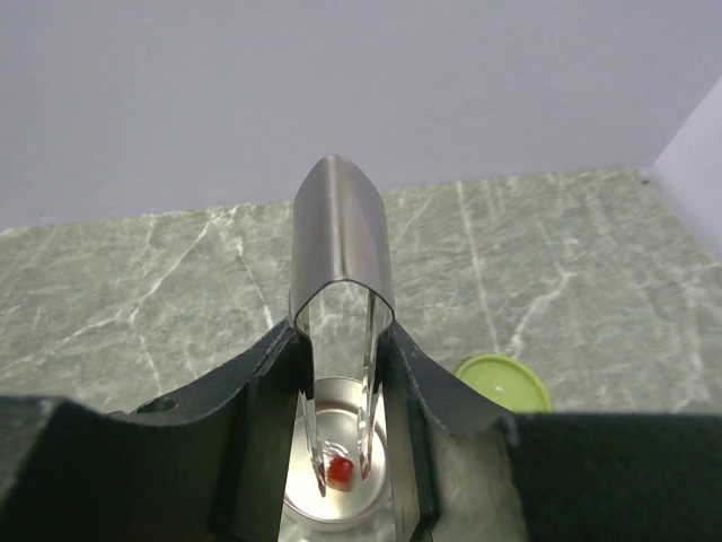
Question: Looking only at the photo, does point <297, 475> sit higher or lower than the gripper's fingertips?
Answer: lower

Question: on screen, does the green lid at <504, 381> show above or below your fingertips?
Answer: below

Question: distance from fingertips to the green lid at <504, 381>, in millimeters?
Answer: 362 mm

